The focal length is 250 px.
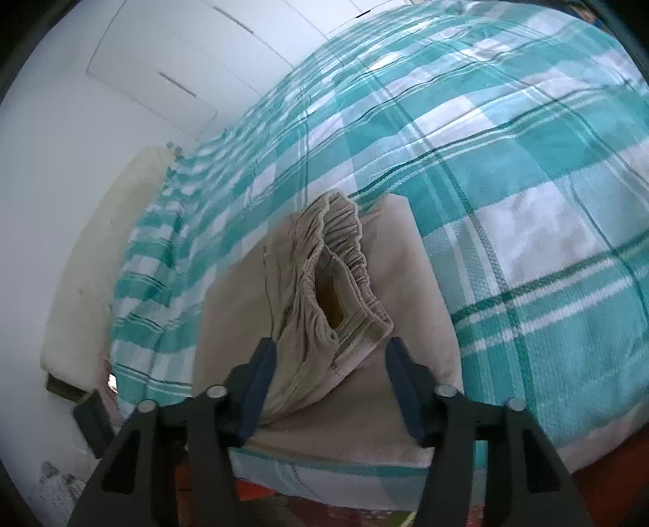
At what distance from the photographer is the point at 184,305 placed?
1.823 feet

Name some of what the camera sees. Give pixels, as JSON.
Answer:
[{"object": "elastic waistband", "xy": [345, 260]}]

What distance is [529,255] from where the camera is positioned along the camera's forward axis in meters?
0.121

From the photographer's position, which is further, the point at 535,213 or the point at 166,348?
the point at 166,348

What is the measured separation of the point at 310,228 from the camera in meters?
0.197

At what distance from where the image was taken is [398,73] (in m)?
0.331

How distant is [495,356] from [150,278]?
0.932m

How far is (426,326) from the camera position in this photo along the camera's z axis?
0.468 ft

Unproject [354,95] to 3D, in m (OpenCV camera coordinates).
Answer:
(0.051, -0.360, 0.393)

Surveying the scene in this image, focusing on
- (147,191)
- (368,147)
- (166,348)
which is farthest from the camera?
(147,191)

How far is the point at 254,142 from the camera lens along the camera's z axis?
0.741 metres

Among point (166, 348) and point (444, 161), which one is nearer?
point (444, 161)

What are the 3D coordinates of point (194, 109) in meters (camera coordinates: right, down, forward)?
(-1.252, -1.578, 1.683)

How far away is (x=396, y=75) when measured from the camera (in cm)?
33.4

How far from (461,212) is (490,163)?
0.198ft

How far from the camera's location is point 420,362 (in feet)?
0.437

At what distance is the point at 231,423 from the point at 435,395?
68mm

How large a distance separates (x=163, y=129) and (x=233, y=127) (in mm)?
1233
